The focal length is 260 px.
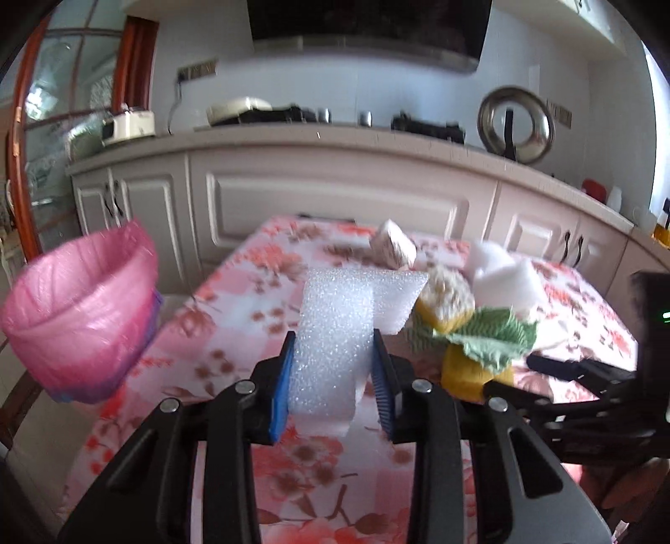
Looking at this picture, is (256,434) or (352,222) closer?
(256,434)

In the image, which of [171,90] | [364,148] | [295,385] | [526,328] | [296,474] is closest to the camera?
[295,385]

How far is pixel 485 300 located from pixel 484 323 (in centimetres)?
5.3

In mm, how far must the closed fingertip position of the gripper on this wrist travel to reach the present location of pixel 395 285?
45

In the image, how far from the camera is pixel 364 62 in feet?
2.55

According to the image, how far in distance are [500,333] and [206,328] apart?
0.974ft

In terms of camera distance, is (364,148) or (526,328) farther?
(364,148)

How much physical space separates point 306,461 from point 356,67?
3.858ft

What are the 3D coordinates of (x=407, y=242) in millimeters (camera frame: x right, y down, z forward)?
(110, -50, 378)

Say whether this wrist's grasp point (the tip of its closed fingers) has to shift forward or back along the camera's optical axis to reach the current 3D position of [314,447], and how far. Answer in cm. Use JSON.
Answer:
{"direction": "forward", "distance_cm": 2.2}

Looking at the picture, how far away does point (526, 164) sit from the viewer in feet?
2.11

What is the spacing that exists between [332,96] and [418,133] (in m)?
0.50

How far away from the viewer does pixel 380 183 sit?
1.668 feet

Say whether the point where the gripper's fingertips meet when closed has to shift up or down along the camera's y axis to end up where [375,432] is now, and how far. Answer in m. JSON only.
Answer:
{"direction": "down", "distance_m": 0.082}

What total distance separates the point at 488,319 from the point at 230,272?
327 millimetres

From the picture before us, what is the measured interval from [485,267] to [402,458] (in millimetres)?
273

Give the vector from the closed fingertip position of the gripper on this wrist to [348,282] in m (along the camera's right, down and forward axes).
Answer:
(0.008, -0.031, 0.006)

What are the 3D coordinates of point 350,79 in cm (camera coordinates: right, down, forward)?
(6.7, -79.8, 82.8)

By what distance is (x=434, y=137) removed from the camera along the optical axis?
0.61 metres

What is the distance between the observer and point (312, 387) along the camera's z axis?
10.2 centimetres

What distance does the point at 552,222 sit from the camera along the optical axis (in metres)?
0.46

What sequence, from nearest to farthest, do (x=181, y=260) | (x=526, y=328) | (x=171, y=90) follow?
1. (x=526, y=328)
2. (x=181, y=260)
3. (x=171, y=90)

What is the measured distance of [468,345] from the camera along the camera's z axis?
184mm

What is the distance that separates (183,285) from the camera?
0.75 meters

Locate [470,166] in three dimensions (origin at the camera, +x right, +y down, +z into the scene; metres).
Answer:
(0.271, -0.217, 0.430)

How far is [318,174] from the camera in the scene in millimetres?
517

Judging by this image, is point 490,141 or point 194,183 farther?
point 490,141
